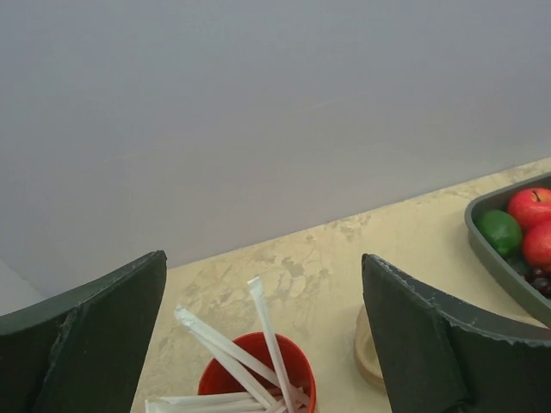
**How far back from the lens is the spot at 47,384?
[a] 2 inches
[b] 4 inches
[c] 3 inches
[d] 7 inches**
[c] 3 inches

**How far back from the lens is the spot at 160,66?
[a] 31 inches
[b] 59 inches
[c] 16 inches**
[c] 16 inches

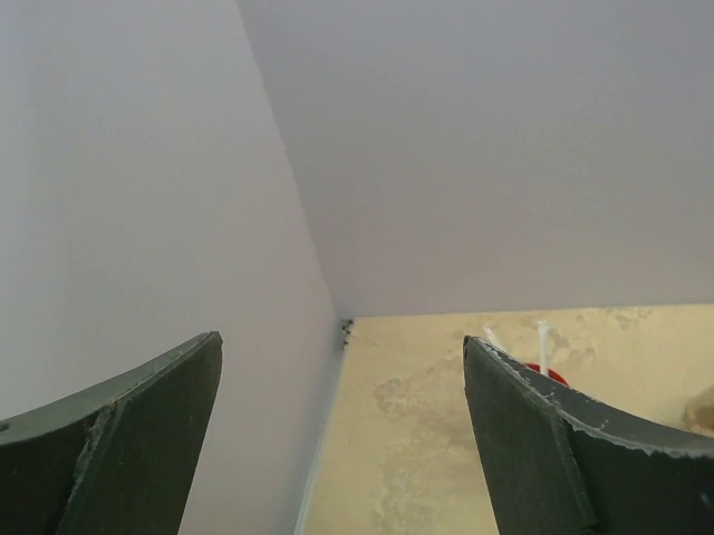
**How far back from the lens is the spot at 290,96?
[a] 26 inches
[b] 37 inches**
[a] 26 inches

**How far back from the lens is the spot at 164,156?
[a] 10 inches
[b] 31 inches
[c] 17 inches
[d] 6 inches**
[c] 17 inches

